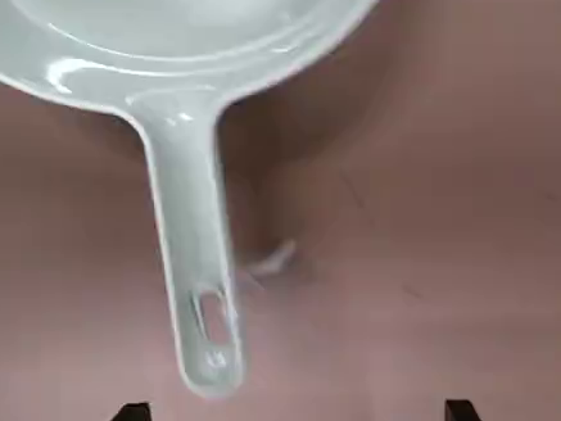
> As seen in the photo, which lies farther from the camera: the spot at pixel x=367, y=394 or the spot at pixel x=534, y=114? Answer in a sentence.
Between the spot at pixel x=367, y=394 and the spot at pixel x=534, y=114, the greater distance from the camera belongs to the spot at pixel x=367, y=394.
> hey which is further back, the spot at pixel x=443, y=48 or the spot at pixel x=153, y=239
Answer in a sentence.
Between the spot at pixel x=153, y=239 and the spot at pixel x=443, y=48, the one that lies farther from the camera is the spot at pixel x=153, y=239.
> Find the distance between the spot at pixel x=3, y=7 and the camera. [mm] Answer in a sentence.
The spot at pixel x=3, y=7 appears at a camera distance of 256 mm.
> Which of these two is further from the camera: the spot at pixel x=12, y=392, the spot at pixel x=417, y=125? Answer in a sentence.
Of the pair the spot at pixel x=12, y=392 and the spot at pixel x=417, y=125, the one farther out is the spot at pixel x=12, y=392.
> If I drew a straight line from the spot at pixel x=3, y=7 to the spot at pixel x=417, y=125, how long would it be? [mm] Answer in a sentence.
From the spot at pixel x=3, y=7 to the spot at pixel x=417, y=125 it is 214 mm.
